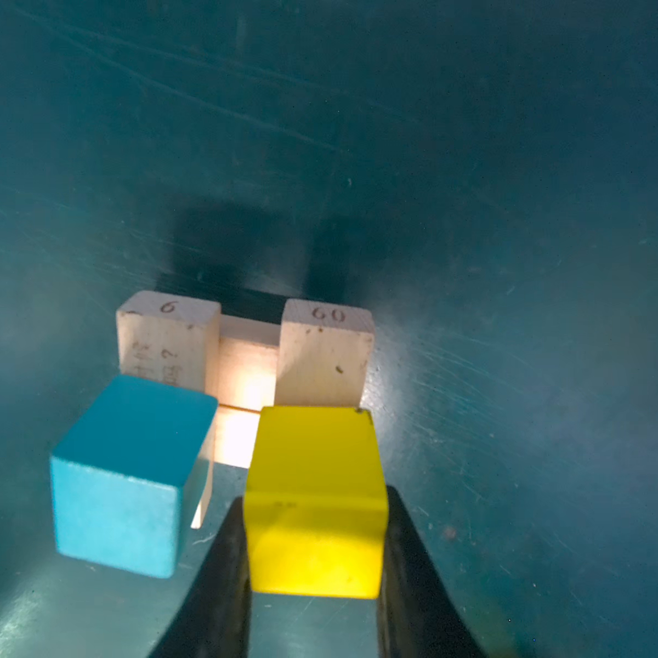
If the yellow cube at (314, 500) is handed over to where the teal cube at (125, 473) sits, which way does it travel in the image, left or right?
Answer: left
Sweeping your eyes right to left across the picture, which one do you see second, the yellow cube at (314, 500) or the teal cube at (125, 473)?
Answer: the teal cube
